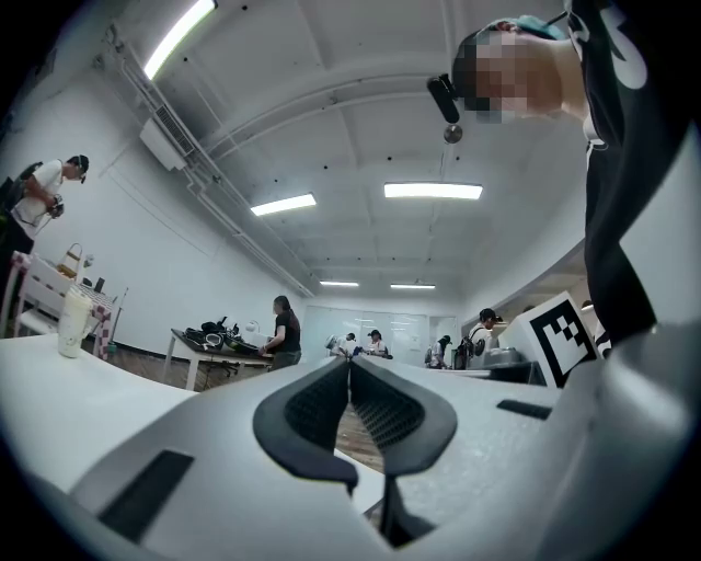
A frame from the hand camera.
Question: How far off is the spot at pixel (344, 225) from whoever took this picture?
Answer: About 3.63 metres

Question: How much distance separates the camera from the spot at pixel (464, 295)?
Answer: About 4.41 metres

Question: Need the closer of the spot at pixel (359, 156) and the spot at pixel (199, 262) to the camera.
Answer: The spot at pixel (359, 156)

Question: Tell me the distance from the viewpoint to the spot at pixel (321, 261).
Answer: About 5.38 metres

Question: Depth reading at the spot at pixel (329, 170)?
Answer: About 2.41 metres

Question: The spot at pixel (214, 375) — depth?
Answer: About 2.14 metres

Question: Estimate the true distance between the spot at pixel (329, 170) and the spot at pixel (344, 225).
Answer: About 1.36 metres

